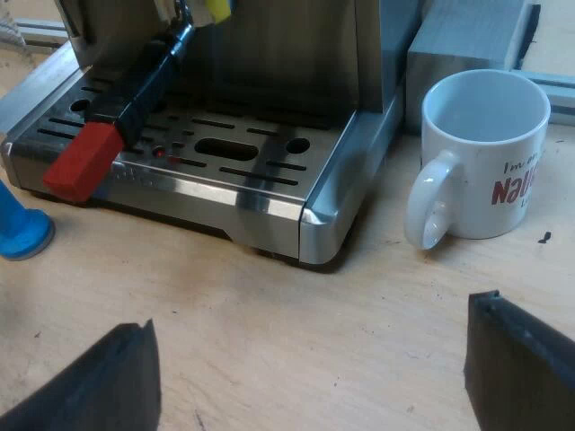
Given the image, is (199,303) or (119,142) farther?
(199,303)

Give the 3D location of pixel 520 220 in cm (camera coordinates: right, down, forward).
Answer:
(17.1, -0.4, 42.0)

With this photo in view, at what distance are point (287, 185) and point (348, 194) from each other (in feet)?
0.148

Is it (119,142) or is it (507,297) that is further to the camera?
(507,297)

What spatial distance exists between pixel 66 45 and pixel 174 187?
293 mm

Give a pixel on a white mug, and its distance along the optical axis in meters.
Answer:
(482,153), 0.351 meters

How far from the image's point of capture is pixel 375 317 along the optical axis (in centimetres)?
38.5

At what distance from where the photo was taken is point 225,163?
42.7 cm

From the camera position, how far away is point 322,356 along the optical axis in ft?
1.217

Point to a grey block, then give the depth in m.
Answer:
(467, 36), 0.453 m

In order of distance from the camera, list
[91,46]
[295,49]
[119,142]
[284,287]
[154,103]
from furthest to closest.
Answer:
[91,46] → [295,49] → [284,287] → [154,103] → [119,142]

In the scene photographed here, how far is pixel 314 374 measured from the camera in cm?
36.3

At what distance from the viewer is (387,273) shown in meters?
0.408

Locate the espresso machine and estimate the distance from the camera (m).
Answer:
(269, 193), 0.398 m

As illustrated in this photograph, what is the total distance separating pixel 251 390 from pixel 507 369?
0.291 metres

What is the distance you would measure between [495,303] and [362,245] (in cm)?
32.9

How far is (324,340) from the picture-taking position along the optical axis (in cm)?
37.9

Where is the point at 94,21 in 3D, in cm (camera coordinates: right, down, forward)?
(-18.4, -18.6, 50.7)

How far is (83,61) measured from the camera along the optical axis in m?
0.553

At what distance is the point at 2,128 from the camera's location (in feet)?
1.688
